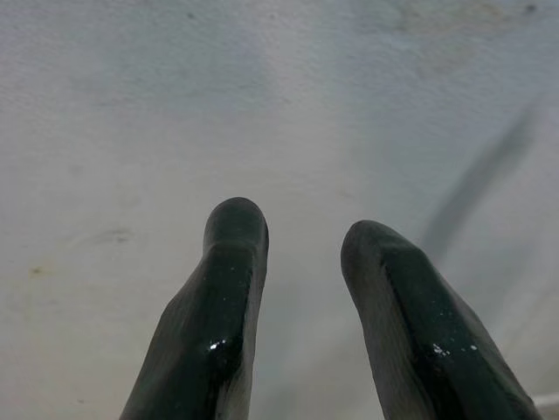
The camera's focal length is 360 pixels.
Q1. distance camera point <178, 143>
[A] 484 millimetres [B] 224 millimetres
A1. [B] 224 millimetres

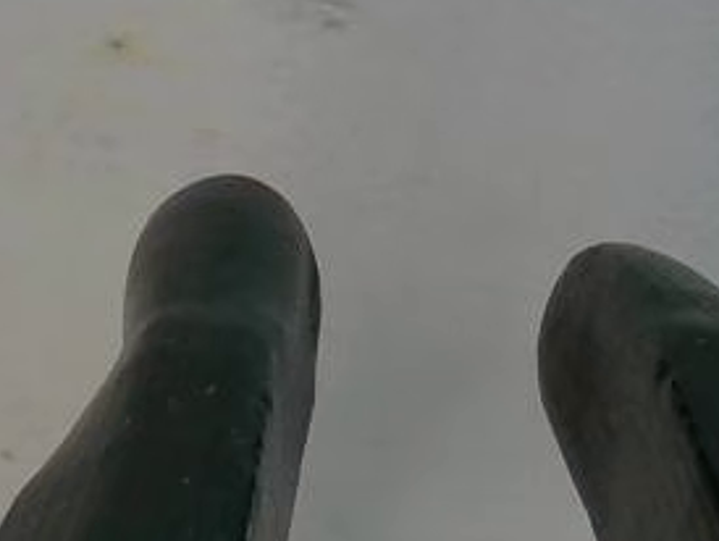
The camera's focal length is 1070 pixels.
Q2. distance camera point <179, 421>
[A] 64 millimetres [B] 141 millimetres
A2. [A] 64 millimetres

